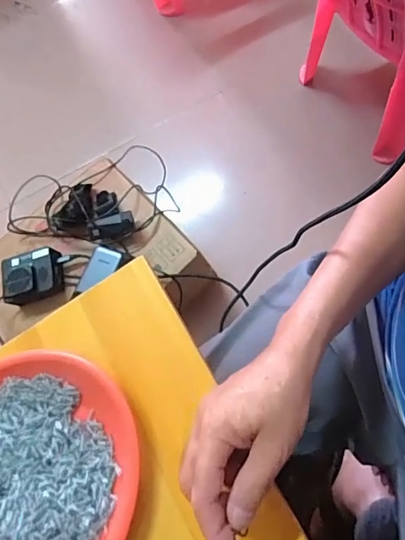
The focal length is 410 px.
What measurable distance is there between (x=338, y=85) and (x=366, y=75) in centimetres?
8.4

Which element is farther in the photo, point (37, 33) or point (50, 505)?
point (37, 33)

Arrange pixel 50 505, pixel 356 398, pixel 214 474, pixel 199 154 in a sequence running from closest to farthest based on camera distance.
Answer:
pixel 214 474 < pixel 50 505 < pixel 356 398 < pixel 199 154

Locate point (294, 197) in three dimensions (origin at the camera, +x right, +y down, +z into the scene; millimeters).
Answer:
(268, -213, 1153)

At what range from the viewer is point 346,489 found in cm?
73.8

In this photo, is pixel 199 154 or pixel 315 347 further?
pixel 199 154

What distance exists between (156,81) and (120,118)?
0.494 ft

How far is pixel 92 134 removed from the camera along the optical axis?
46.86 inches

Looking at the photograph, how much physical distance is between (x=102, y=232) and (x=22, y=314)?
7.02 inches

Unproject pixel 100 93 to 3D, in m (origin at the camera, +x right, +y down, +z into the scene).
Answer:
(-0.305, -0.529, 1.198)

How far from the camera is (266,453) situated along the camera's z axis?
13.09 inches

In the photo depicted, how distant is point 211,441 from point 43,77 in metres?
1.197

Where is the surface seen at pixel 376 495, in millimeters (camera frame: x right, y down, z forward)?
(268, 321, 688)

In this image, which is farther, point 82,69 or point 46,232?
point 82,69

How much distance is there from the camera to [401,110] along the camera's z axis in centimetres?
76.8

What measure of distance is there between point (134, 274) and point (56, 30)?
1121mm

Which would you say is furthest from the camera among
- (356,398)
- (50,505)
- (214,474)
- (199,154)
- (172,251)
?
(199,154)

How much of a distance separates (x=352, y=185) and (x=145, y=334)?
2.888 ft

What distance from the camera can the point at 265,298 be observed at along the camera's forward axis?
0.558 metres

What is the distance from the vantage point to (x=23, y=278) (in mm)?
731

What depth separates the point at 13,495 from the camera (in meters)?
0.428

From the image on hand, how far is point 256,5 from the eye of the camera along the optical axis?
110.3 centimetres

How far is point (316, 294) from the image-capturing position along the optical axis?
0.367 metres
